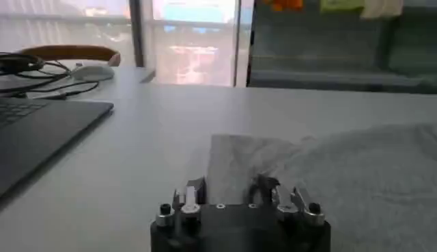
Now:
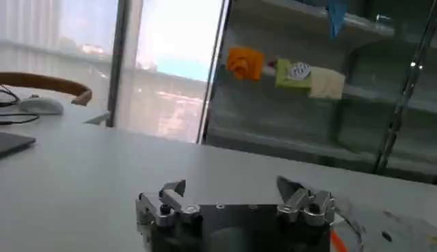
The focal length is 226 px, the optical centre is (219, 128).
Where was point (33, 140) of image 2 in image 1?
[112, 104]
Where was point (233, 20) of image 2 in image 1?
out of view
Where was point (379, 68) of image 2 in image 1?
out of view
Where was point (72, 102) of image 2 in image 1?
[109, 65]
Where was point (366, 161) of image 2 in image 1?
[425, 84]
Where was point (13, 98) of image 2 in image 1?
[64, 70]
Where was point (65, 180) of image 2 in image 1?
[166, 139]
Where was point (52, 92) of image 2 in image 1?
[80, 59]
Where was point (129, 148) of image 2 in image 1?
[199, 101]
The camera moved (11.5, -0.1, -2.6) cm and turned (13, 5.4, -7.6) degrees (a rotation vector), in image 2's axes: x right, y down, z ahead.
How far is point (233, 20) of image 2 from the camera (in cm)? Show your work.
In image 1: out of view, so can't triangulate
Depth by eye ≈ 148.1 cm
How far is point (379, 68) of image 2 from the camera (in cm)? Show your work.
In image 1: out of view, so can't triangulate
Depth by eye ≈ 132.7 cm
